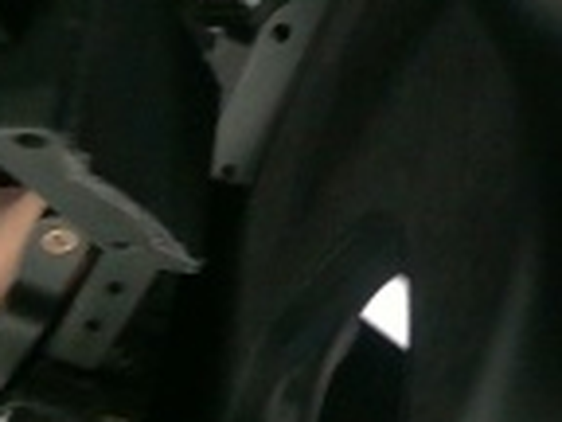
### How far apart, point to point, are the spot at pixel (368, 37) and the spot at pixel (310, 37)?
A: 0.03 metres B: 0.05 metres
A

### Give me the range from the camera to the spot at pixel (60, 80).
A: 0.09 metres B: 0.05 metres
A

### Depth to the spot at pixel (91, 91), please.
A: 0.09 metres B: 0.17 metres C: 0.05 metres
A

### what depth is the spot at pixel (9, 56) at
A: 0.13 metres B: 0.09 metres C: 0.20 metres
B

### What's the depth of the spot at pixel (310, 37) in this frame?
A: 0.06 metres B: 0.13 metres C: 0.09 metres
B

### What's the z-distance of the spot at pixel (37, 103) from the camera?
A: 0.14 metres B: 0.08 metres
B

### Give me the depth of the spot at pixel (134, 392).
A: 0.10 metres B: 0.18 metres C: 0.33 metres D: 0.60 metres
B

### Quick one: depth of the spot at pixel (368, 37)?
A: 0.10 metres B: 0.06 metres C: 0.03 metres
A

